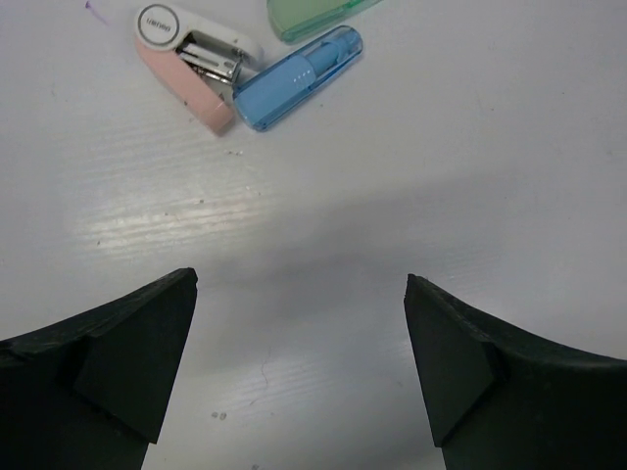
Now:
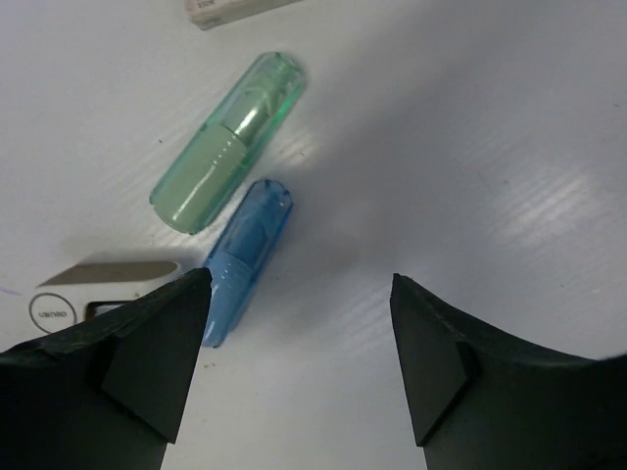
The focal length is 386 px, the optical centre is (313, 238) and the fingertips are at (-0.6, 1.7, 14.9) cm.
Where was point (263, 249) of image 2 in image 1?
[329, 68]
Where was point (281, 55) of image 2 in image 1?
out of view
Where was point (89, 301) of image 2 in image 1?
[193, 28]
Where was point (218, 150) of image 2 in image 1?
out of view
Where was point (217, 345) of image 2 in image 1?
[265, 126]
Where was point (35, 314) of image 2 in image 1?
[143, 20]
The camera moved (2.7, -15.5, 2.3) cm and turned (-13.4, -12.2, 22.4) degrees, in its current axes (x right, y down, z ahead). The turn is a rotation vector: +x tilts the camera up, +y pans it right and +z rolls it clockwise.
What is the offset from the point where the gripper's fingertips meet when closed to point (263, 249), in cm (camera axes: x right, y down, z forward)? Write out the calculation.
Same point in image 1: (329, 68)
Lens distortion: small
Corrected for the turn = (329, 68) rotated by (13.4, 12.2, -22.4) degrees = (322, -65)
Shift in y = -65 - 249 = -314 px
Pixels from centre = -65 - 238 = -303 px
Depth = (focal length * move down - pixels from centre * move ahead) / shift = (386 * (-15.5) - (-303) * 2.3) / (-314) = (-5983 - (-696.9)) / (-314) = -5286.1 / (-314) = 16.8 cm
Right of the camera = (x - centre x) * depth / focal length = (263 - 313) * 16.8 / 386 = -2.2 cm
Down from the camera = (y - centre y) * depth / focal length = (249 - 238) * 16.8 / 386 = 0.5 cm
Offset = (right, down, depth) - fingertips = (-2.2, 0.5, 16.8) - (-0.6, 1.7, 14.9) = (-1.6, -1.2, 1.9) cm
Between the fingers? no
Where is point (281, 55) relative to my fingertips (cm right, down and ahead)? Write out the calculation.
Same point in image 1: out of view, so can't triangulate
Estimated depth: about 14.9 cm
Right of the camera = (x - centre x) * depth / focal length = (281 - 313) * 14.9 / 386 = -1.2 cm
Down from the camera = (y - centre y) * depth / focal length = (55 - 238) * 14.9 / 386 = -7.1 cm
Offset = (right, down, depth) - fingertips = (-1.2, -7.1, 14.9) - (-0.6, 1.7, 14.9) = (-0.6, -8.8, 0.0) cm
Between the fingers? no
